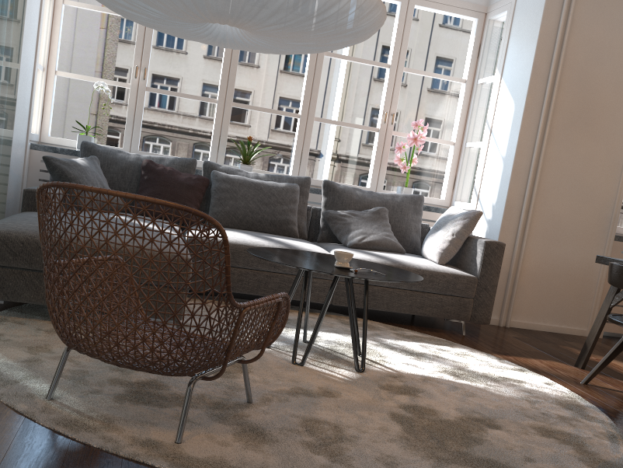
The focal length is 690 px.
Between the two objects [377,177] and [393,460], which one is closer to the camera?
[393,460]

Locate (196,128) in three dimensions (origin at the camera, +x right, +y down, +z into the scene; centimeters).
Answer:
(-999, -907, 5971)

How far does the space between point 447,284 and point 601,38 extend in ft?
7.38

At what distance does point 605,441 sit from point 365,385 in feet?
3.18

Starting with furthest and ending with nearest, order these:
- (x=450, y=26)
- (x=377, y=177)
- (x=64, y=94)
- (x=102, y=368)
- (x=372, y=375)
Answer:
(x=64, y=94), (x=450, y=26), (x=377, y=177), (x=372, y=375), (x=102, y=368)

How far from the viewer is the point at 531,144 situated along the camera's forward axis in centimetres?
516

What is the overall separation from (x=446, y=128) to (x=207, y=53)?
21.3m

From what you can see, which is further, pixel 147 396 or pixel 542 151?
pixel 542 151

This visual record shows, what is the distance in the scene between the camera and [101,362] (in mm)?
2635

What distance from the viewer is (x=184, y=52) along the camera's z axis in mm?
59525

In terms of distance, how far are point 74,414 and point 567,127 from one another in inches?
169

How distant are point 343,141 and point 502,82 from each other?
167ft

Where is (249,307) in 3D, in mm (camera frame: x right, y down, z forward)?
(-185, 220, 2042)

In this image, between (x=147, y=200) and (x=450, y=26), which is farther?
(x=450, y=26)

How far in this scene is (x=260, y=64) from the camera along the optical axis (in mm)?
58959

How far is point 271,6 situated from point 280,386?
1512 mm

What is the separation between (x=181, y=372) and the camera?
6.50 ft

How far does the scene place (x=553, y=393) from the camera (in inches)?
131

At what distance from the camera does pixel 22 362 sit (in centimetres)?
248

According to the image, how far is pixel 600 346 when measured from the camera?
5055 millimetres

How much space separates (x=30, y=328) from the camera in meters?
2.97

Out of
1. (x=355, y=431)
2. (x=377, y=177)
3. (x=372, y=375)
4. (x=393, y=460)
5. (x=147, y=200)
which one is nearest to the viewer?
(x=147, y=200)

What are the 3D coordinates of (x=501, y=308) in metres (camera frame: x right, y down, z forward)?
(1.44, 0.57, 5.25)
